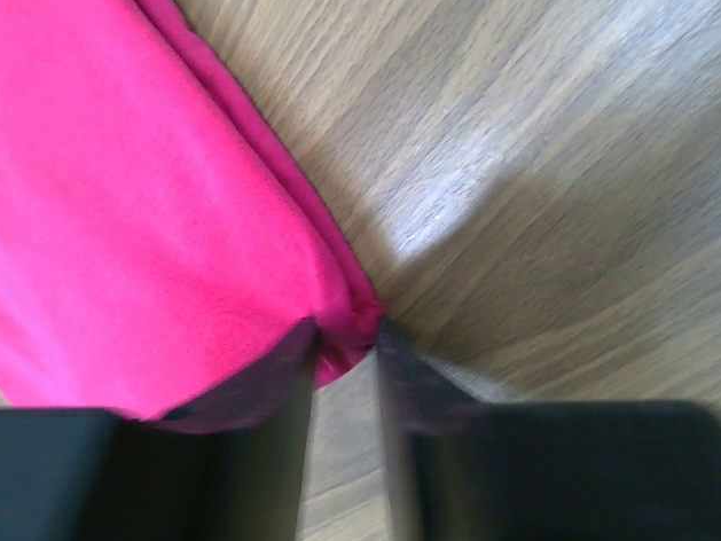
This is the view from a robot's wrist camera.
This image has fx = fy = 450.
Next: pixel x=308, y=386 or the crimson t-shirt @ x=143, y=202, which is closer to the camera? pixel x=308, y=386
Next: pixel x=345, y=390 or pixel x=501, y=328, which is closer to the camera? pixel x=501, y=328
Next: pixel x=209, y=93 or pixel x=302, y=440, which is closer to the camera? pixel x=302, y=440
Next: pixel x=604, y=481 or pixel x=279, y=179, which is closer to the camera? pixel x=604, y=481
